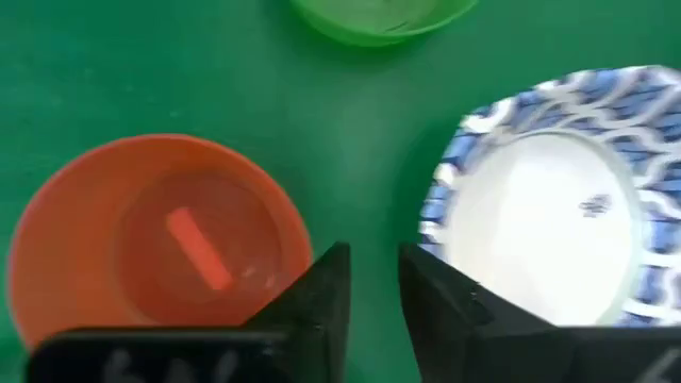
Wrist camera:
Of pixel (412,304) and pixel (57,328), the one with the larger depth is pixel (57,328).
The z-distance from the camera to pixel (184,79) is 0.188m.
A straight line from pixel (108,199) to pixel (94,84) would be 0.068m long.
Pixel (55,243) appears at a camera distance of 0.145m.
